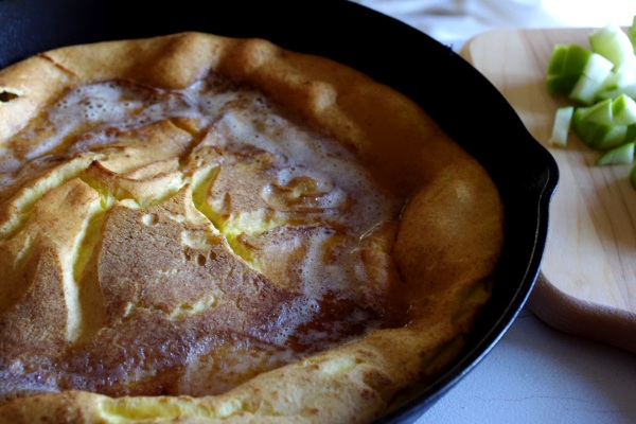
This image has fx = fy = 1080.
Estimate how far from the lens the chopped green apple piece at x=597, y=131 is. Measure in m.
The camera is 0.510 m from the chopped green apple piece at x=597, y=131.
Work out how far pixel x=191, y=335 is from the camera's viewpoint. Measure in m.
The depth is 0.401 m.
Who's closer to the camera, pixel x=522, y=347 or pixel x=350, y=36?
Should be pixel x=522, y=347.
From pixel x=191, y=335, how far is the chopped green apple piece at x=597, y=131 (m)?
Best guess: 0.225 m.
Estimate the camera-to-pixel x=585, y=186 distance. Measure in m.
0.497 m.
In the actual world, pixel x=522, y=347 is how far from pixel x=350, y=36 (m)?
They're about 0.169 m apart.
